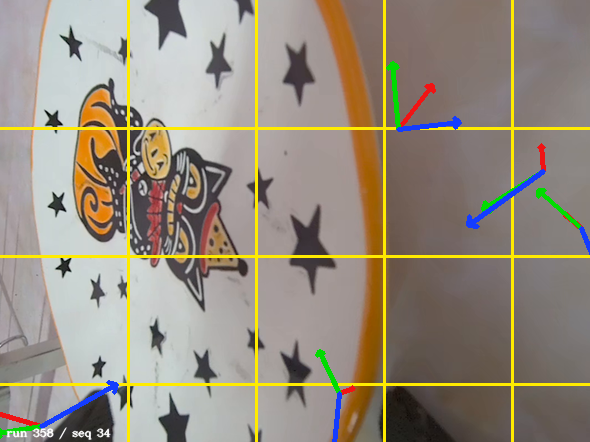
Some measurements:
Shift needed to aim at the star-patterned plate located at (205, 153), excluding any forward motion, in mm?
left by 12 mm / up by 43 mm
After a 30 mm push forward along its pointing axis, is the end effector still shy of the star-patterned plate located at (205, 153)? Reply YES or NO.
YES
